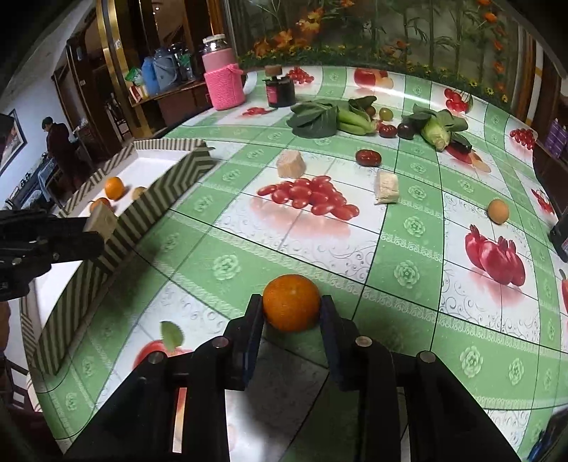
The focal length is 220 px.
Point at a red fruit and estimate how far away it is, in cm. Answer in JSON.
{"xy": [368, 157], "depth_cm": 20.9}
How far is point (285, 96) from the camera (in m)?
0.353
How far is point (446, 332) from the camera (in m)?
0.111
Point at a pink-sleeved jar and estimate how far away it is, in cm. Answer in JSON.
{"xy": [224, 82], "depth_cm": 35.4}
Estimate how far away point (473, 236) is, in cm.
15.3
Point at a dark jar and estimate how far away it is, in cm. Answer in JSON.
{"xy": [280, 90], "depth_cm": 34.1}
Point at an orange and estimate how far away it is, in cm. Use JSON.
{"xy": [292, 303], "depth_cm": 11.0}
